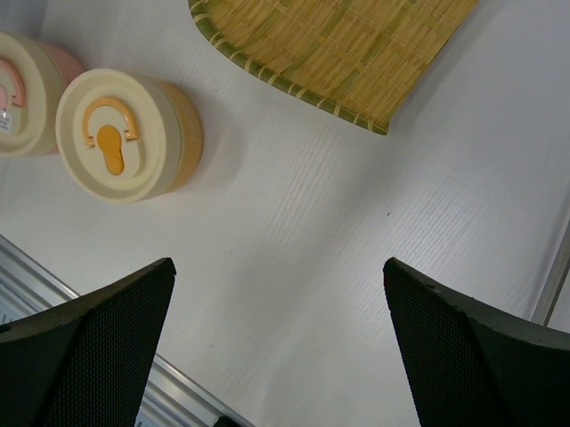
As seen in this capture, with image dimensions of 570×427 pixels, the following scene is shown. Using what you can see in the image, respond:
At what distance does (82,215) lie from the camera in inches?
16.10

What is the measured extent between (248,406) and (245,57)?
1.202 ft

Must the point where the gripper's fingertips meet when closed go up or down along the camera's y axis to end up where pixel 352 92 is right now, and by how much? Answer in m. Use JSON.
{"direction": "up", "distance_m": 0.118}

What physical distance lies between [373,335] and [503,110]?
8.88 inches

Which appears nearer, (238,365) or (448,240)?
(448,240)

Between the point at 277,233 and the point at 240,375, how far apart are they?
175 millimetres

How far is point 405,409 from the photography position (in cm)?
34.3

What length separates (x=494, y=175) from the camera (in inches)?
10.98

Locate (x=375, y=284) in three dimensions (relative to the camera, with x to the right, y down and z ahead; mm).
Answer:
(84, 63, 325)

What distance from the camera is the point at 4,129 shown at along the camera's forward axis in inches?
13.14

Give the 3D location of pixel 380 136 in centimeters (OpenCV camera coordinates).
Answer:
(8.2, -6.8, 29.8)

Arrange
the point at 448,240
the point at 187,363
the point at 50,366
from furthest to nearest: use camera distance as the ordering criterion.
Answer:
the point at 187,363, the point at 448,240, the point at 50,366

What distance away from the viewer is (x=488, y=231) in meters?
0.289

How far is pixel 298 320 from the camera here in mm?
356

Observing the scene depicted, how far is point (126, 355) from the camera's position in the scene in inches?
4.11

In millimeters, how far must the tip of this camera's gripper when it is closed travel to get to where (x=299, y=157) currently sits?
189

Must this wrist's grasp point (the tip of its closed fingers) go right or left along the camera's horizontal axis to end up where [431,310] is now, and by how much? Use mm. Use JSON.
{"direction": "right", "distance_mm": 46}

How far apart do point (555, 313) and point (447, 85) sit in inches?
8.17

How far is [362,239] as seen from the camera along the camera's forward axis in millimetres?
320

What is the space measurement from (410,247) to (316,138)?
128 mm

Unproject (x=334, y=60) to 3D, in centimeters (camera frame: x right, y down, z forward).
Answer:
(4.0, -12.6, 28.0)

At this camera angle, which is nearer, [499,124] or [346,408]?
[499,124]

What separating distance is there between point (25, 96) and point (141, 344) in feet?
1.054

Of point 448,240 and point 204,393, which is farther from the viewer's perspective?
point 204,393

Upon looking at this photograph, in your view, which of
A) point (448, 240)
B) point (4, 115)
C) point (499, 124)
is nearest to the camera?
point (499, 124)

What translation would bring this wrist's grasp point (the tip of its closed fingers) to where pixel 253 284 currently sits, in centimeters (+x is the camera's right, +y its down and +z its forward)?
(-2.9, 5.0, 21.3)

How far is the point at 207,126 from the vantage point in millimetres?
341
